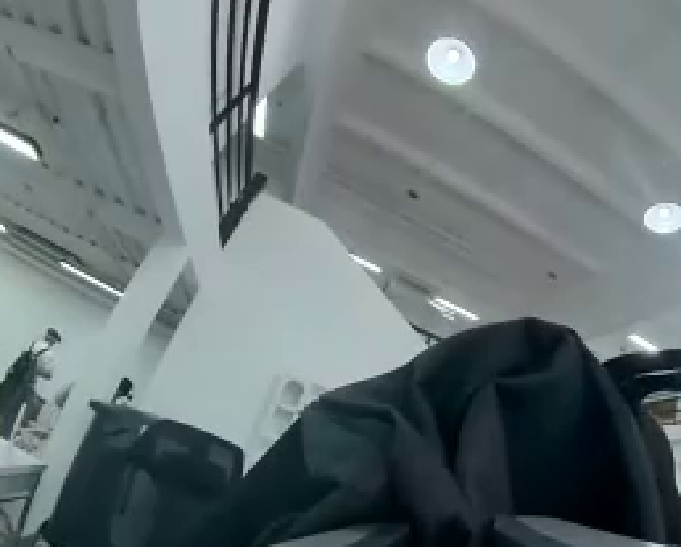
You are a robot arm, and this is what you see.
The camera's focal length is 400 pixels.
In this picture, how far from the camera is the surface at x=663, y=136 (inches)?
Depth: 153.3 in.
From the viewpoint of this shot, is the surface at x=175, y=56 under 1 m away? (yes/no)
No
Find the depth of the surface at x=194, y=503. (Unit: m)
Looks like 1.029 m.
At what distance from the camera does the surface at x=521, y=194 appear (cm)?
Depth: 587.1 cm.
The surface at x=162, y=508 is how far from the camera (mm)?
I'd estimate 1003 mm.
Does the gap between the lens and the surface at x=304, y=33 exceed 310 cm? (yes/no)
Yes
